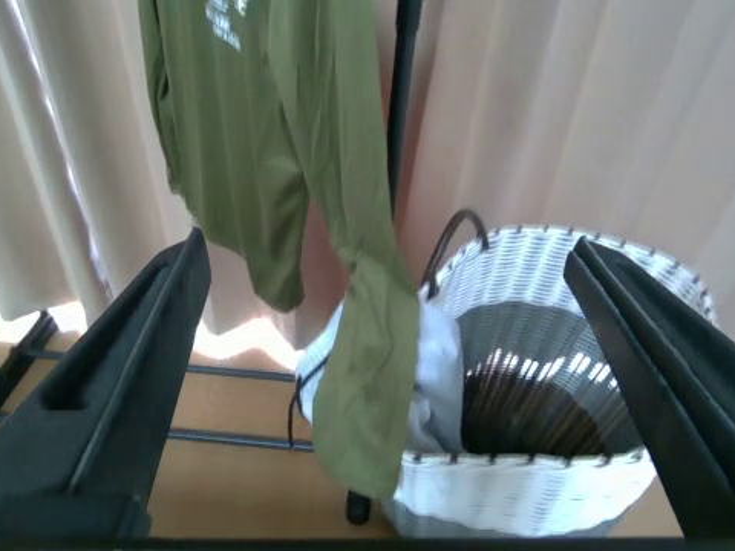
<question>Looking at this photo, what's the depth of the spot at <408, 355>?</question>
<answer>approx. 48.4 centimetres</answer>
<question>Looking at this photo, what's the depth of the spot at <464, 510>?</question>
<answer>approx. 49.7 centimetres</answer>
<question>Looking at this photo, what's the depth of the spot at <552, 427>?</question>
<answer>approx. 85.6 centimetres</answer>
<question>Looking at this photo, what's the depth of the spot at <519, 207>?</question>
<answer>approx. 85.9 centimetres</answer>
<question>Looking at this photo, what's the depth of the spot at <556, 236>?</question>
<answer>approx. 71.2 centimetres</answer>
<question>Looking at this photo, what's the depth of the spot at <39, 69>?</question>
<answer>approx. 73.9 centimetres</answer>
